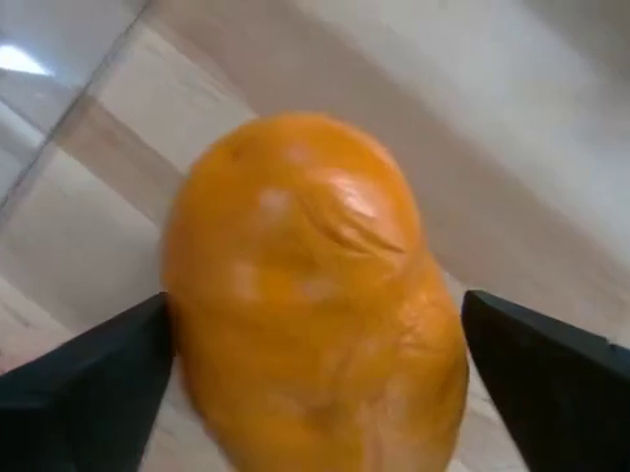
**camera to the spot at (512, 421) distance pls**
Its depth is about 9 cm.

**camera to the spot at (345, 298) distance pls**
Its depth is about 8 cm.

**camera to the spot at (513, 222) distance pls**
Its depth is about 13 cm.

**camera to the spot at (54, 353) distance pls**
Its depth is about 7 cm.

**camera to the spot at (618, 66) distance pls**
Its depth is about 13 cm.

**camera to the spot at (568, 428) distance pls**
Its depth is about 8 cm.

